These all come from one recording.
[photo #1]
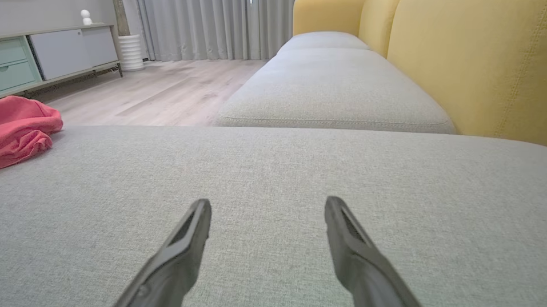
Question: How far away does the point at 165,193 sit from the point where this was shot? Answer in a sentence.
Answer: The point at 165,193 appears at a camera distance of 11.0 inches.

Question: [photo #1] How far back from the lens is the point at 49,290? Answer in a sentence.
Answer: The z-distance from the camera to the point at 49,290 is 7.3 inches.

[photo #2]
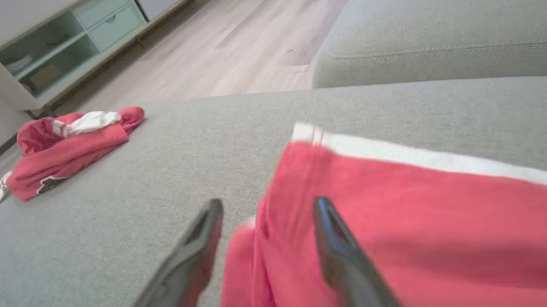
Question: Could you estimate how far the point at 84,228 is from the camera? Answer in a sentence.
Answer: As far as I can tell, the point at 84,228 is 10.9 inches from the camera.

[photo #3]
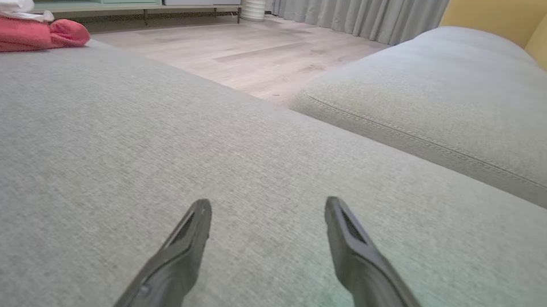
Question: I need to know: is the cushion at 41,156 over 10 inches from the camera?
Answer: no

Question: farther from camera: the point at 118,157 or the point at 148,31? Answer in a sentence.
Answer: In this photo, of the point at 118,157 and the point at 148,31, the more distant one is the point at 148,31.

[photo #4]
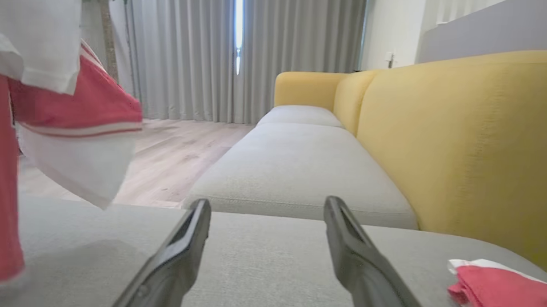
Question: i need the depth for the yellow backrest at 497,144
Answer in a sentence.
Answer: Along the camera's viewing axis, the yellow backrest at 497,144 is 20.5 inches out.

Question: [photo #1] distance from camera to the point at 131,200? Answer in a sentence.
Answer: The camera's distance to the point at 131,200 comes out to 10.6 inches.

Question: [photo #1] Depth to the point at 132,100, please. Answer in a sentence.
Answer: The point at 132,100 is at a depth of 83.9 inches.

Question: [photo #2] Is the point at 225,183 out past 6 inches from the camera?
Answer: yes

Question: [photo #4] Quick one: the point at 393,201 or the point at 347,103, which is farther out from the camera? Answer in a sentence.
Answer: As for the point at 347,103 and the point at 393,201, the farther away is the point at 347,103.

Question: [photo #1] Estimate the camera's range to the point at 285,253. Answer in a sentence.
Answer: Seen from the camera, the point at 285,253 lies at a depth of 8.3 inches.

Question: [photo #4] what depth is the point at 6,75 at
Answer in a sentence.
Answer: The estimated depth of the point at 6,75 from the camera is 9.4 inches.

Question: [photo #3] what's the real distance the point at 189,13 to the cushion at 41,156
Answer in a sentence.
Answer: The distance separating the point at 189,13 and the cushion at 41,156 is roughly 125.6 inches.

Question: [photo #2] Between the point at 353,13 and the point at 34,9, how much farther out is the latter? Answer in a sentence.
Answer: Behind the point at 353,13, at a greater camera distance, sits the point at 34,9, by 51.1 inches.

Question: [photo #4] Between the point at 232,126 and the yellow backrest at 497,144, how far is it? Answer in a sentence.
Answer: Between the yellow backrest at 497,144 and the point at 232,126, the distance is 127.9 inches.

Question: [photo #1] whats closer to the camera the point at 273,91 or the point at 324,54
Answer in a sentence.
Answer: The point at 273,91 and the point at 324,54 differ in depth, and the closer of them is the point at 273,91.

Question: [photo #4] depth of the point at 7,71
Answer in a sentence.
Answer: The range from the camera to the point at 7,71 is 9.2 inches.

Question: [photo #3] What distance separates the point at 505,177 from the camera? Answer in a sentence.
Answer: Looking through the camera, the point at 505,177 is about 13.7 inches away.

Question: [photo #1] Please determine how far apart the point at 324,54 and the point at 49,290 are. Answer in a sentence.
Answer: The actual distance between the point at 324,54 and the point at 49,290 is close to 49.1 inches.

